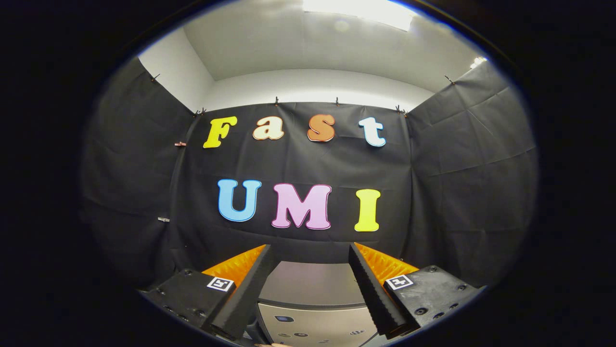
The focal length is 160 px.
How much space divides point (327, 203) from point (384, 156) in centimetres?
52.8

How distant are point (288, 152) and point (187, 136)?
1079 mm

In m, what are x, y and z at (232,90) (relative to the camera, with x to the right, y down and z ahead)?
(-1.305, -1.666, 1.912)

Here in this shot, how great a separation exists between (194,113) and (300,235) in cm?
181.6

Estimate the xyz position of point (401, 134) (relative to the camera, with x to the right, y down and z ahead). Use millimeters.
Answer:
(665, -391, 1009)

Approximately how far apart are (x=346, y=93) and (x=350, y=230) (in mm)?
1941

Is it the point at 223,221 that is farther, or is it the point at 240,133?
the point at 240,133

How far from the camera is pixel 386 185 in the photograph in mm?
923

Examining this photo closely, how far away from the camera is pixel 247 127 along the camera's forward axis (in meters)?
1.10

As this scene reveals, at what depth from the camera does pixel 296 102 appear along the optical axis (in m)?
1.15

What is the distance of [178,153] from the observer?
100.3 cm

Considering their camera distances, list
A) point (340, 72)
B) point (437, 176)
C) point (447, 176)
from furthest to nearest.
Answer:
point (340, 72), point (437, 176), point (447, 176)

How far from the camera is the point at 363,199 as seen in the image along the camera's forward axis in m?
0.91

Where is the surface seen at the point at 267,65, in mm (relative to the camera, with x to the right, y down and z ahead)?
(-764, -2229, 1912)

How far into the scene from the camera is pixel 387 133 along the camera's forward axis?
1029 millimetres

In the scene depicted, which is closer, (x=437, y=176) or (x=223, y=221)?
(x=437, y=176)

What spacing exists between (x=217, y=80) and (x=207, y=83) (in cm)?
30.7

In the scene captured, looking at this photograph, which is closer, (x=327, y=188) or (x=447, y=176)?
(x=447, y=176)

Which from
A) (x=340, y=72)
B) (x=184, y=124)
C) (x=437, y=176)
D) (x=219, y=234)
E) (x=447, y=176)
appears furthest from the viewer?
(x=340, y=72)

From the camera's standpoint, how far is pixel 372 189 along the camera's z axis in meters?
0.93

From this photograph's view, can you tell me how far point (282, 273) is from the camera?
39.0 centimetres

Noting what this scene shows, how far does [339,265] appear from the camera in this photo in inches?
16.64

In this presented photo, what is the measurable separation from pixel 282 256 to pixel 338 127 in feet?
3.45
